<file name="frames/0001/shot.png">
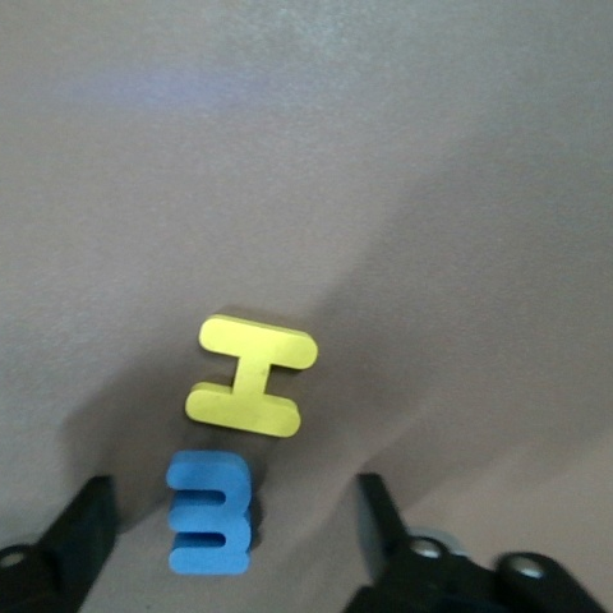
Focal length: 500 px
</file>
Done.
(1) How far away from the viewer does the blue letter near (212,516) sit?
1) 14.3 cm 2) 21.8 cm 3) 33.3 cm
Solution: 1) 14.3 cm
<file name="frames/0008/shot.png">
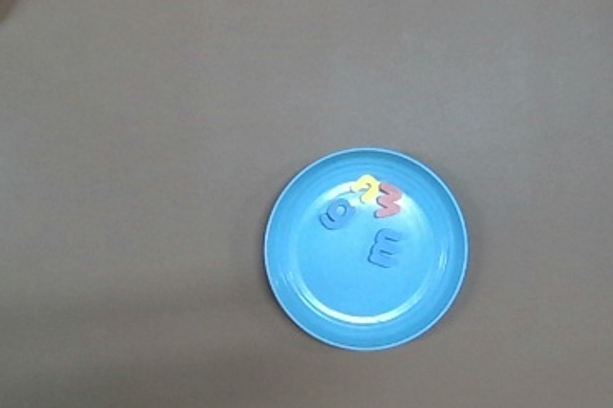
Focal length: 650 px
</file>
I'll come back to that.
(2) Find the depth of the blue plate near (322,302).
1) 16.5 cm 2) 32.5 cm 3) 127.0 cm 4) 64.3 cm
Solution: 4) 64.3 cm
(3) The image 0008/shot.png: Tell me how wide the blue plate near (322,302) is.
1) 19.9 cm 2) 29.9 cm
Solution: 1) 19.9 cm
